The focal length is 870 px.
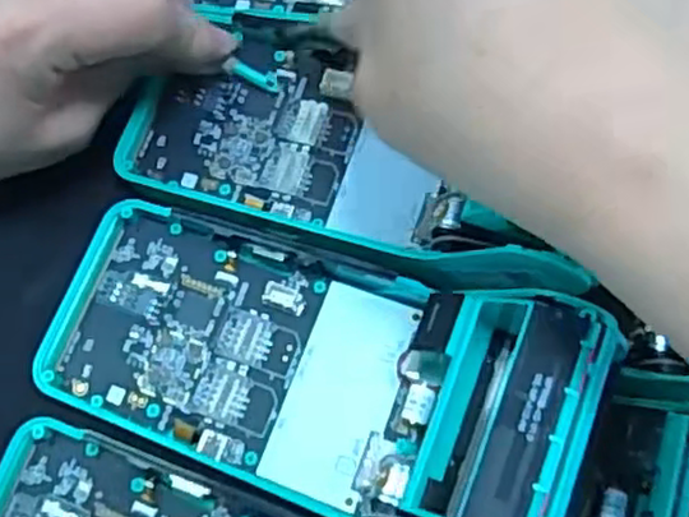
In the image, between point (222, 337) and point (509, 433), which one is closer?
point (509, 433)

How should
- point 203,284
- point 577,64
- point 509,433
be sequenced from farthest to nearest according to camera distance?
point 203,284
point 509,433
point 577,64

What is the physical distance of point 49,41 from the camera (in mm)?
258

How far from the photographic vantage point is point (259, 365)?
286 millimetres

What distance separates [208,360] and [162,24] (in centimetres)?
11.1

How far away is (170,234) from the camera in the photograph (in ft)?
0.992

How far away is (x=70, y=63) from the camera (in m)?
0.273

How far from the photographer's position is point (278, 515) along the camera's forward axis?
10.39 inches

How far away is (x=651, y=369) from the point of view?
299 mm

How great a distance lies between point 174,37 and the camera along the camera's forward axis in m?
0.277

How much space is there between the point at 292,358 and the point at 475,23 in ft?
0.451

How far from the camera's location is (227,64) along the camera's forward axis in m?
0.315

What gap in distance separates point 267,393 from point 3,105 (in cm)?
12.7

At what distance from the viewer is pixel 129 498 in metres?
0.274

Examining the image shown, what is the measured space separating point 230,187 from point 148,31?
0.209 feet

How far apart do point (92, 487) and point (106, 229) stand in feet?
0.287

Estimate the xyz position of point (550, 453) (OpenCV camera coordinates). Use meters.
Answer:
(0.050, 0.048, 0.218)

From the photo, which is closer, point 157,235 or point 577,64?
point 577,64

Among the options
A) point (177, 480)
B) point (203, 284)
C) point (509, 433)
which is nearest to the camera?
point (509, 433)

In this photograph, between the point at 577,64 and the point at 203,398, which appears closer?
the point at 577,64

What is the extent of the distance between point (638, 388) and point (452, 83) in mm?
154

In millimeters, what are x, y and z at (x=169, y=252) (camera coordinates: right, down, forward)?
(-62, -2, 301)

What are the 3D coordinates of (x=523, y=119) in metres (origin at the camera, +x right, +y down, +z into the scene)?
(0.037, -0.029, 0.184)
